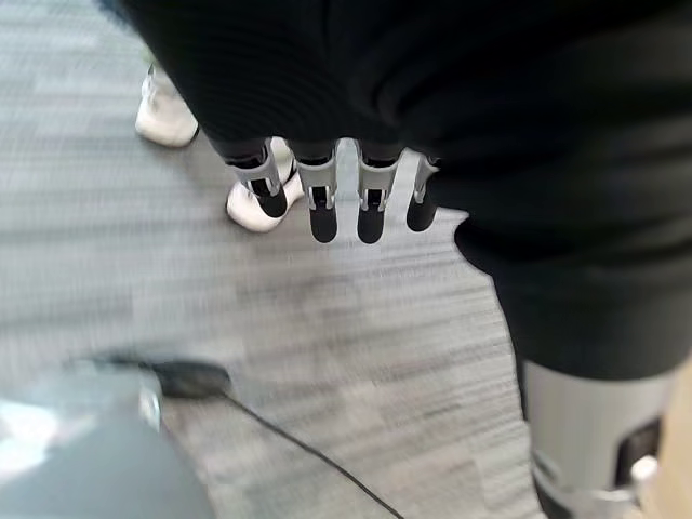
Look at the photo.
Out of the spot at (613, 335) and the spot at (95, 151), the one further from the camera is the spot at (95, 151).
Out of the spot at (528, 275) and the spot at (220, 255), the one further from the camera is the spot at (220, 255).
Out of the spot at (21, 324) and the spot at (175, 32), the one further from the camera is the spot at (21, 324).
